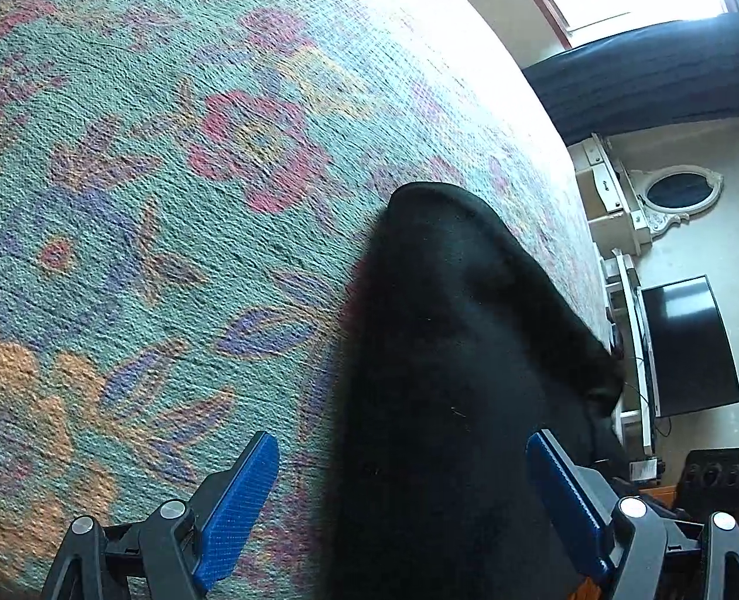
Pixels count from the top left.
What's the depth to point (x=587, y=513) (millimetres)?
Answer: ~62 mm
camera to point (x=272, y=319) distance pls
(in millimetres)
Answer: ~140 mm
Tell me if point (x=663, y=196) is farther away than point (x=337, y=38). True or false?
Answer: true
